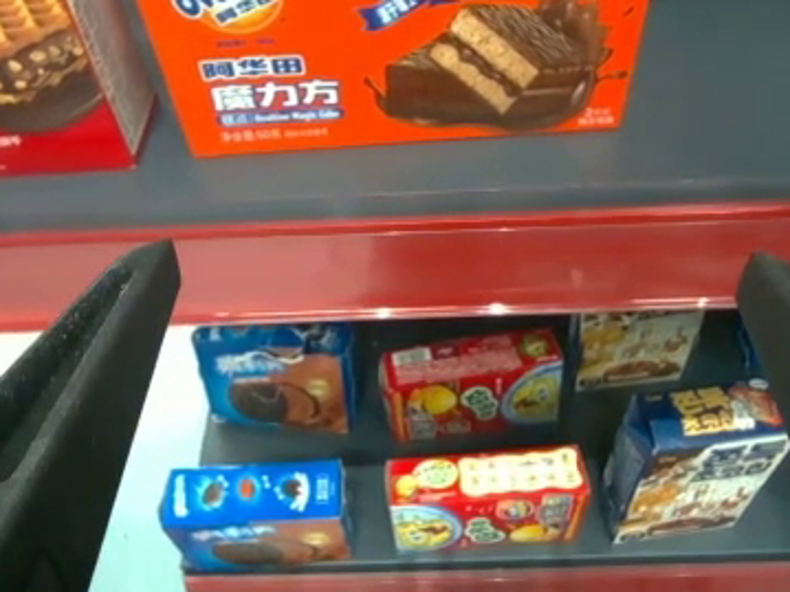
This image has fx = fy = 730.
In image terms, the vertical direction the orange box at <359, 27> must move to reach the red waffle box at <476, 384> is down.
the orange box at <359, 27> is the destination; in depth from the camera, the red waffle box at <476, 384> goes closer
